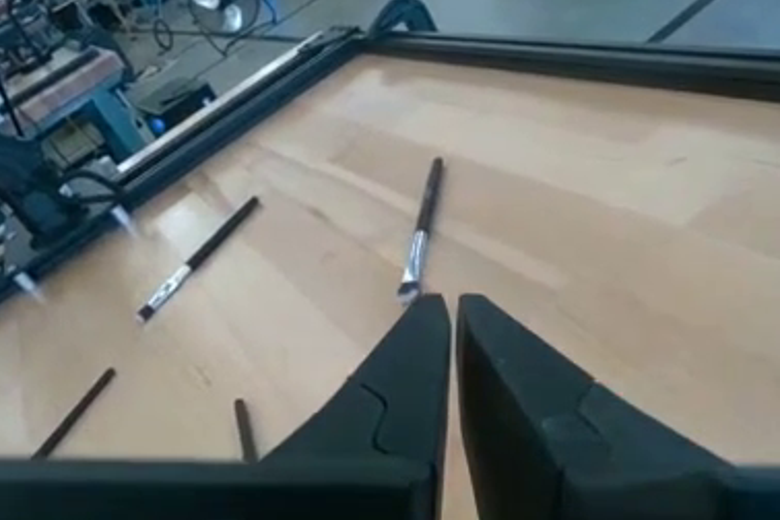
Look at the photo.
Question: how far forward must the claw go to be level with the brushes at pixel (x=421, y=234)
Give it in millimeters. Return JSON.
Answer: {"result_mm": 276}

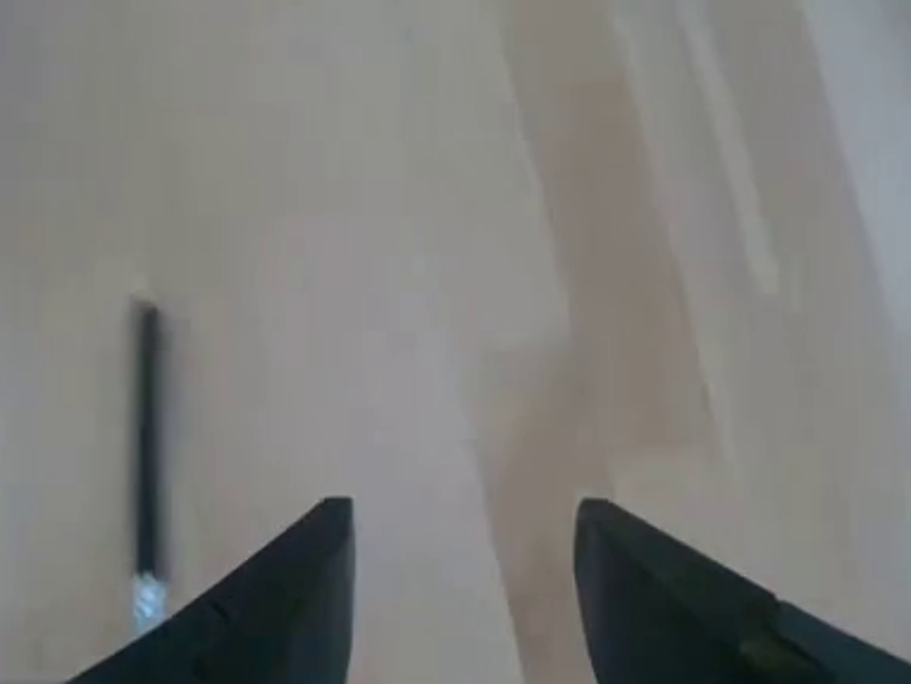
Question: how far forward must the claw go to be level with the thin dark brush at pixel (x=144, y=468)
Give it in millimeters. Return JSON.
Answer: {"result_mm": 117}

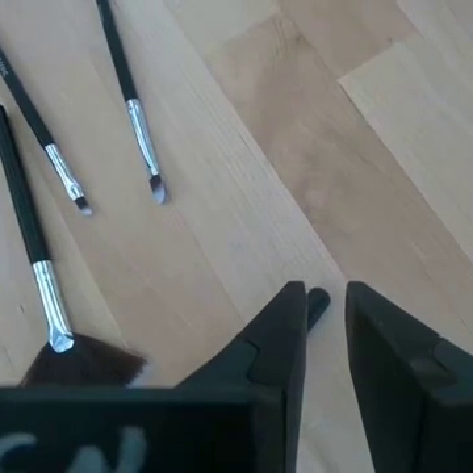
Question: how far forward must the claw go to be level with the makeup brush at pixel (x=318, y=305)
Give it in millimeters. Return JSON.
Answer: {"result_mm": 57}

